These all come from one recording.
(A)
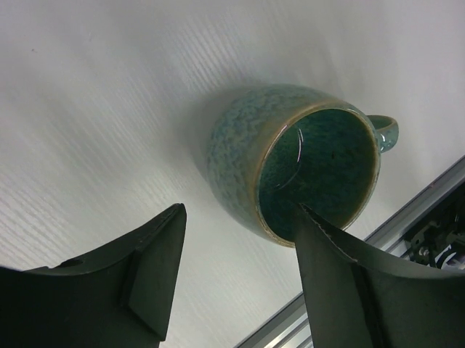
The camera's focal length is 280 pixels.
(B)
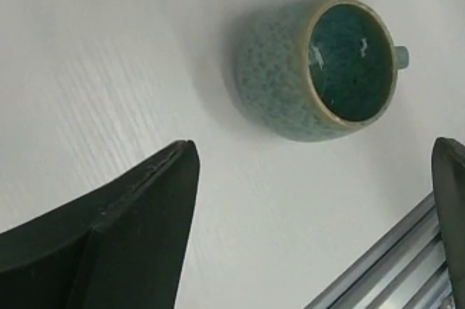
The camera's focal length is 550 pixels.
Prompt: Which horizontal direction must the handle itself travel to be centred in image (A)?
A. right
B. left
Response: B

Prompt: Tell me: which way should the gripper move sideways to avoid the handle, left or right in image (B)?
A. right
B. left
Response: B

